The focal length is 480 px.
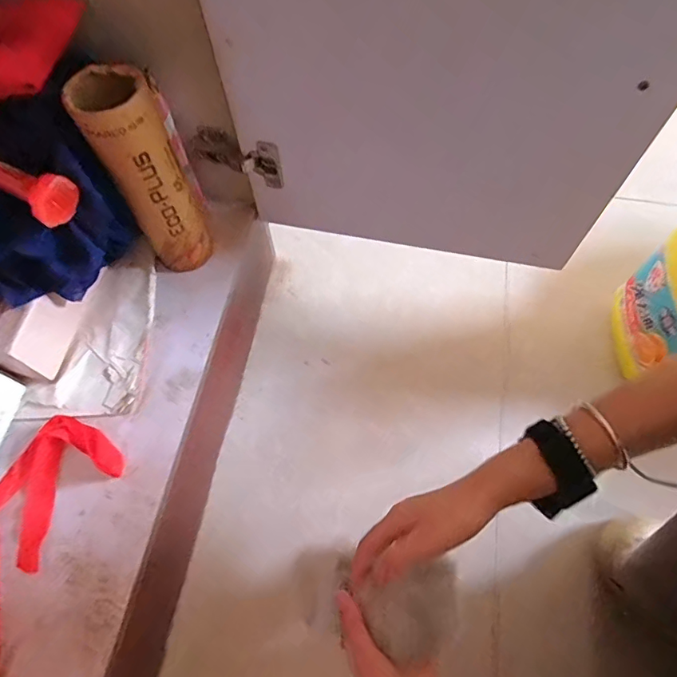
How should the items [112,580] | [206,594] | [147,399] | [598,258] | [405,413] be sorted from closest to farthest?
[112,580] < [147,399] < [206,594] < [405,413] < [598,258]

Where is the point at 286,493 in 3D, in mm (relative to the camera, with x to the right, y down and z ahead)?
(-64, 189, 585)

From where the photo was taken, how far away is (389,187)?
1.724 feet

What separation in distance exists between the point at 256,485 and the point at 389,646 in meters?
0.260

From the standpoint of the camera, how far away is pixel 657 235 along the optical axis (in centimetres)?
73.5

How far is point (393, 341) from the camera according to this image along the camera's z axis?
0.666 m

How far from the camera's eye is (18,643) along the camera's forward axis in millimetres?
398

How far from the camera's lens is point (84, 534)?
43.6 centimetres

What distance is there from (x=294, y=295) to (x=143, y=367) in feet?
0.842

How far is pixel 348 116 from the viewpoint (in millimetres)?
459

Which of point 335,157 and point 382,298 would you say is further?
point 382,298

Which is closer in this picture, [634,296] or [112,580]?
[112,580]

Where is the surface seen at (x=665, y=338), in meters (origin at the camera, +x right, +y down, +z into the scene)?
(0.366, 0.000, 0.536)

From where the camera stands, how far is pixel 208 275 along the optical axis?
55.4cm

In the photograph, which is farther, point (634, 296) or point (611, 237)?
point (611, 237)

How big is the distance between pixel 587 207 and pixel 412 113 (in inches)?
8.26

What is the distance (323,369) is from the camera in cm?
64.8

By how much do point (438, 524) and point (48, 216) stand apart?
15.77 inches

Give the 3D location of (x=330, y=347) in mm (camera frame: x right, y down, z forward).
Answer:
(-10, 13, 661)

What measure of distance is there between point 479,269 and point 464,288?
0.039m

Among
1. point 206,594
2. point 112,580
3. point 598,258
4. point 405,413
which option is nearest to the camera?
point 112,580

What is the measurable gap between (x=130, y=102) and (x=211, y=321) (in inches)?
8.96

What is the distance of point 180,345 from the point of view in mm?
514
